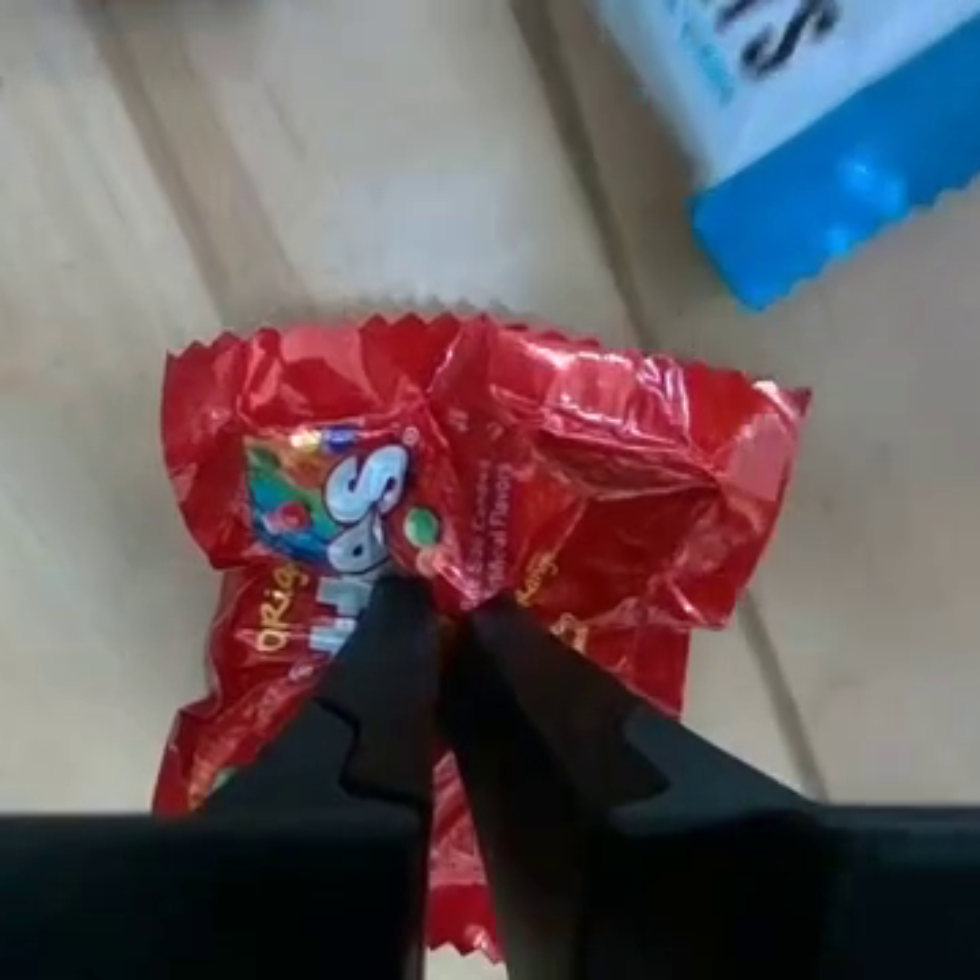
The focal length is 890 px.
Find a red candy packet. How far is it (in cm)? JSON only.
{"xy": [608, 504], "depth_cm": 9.5}
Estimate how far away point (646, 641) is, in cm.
9.8
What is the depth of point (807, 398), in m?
0.091
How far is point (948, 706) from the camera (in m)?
0.099
